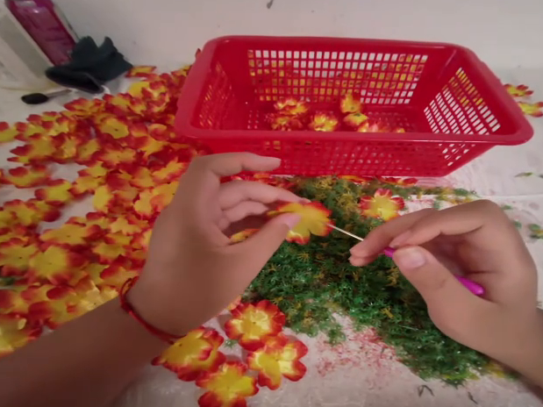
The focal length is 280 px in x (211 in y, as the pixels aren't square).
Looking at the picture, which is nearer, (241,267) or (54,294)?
(241,267)

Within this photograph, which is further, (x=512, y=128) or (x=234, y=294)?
(x=512, y=128)

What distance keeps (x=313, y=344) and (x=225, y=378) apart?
80 mm

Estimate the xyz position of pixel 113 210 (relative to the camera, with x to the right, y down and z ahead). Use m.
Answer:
(-0.169, 0.013, 0.316)

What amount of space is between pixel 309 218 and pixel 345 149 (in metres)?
0.180

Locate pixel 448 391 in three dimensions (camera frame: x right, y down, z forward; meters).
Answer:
(0.144, 0.203, 0.179)

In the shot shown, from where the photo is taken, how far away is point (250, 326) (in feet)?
0.724

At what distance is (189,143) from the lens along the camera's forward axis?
0.352m

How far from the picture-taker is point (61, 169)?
15.20 inches

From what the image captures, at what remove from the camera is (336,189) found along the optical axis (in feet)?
1.031

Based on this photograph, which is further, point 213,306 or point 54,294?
point 54,294

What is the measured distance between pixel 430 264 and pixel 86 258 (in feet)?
1.005

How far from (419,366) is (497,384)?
67mm

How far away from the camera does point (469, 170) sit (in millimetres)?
365

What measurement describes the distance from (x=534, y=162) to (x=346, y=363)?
42.9 cm

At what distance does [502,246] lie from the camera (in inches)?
5.00

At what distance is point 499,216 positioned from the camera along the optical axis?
0.128 m

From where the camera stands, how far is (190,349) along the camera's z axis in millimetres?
211

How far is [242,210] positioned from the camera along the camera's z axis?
22.2cm

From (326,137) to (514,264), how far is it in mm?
219

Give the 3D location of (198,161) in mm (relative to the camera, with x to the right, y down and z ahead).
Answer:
(-42, -31, 177)
